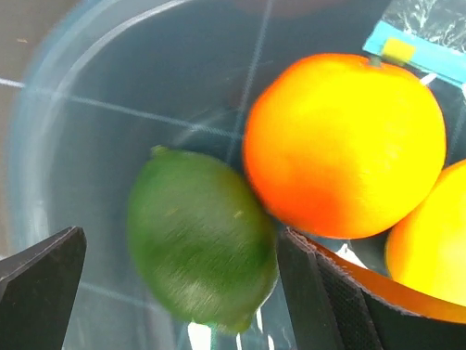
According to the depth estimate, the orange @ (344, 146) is 13.0 cm from the camera.
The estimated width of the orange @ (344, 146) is 7.7 cm.
